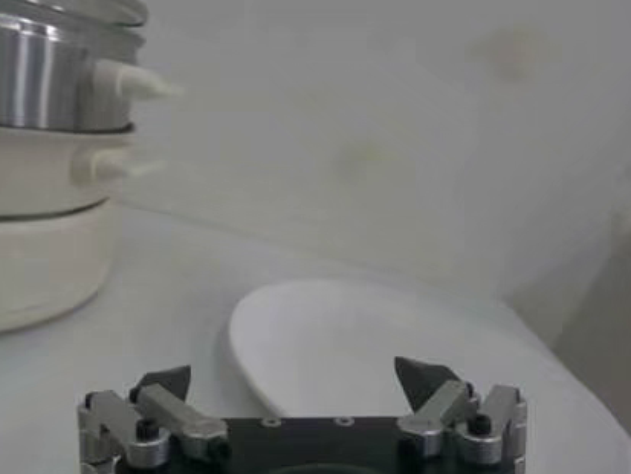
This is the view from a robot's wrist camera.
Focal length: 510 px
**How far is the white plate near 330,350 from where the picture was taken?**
439 millimetres

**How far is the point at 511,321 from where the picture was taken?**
672 millimetres

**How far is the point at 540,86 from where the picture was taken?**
687 millimetres

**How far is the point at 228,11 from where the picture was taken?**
663 millimetres

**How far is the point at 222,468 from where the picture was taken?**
138 millimetres

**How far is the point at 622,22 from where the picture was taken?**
670 millimetres

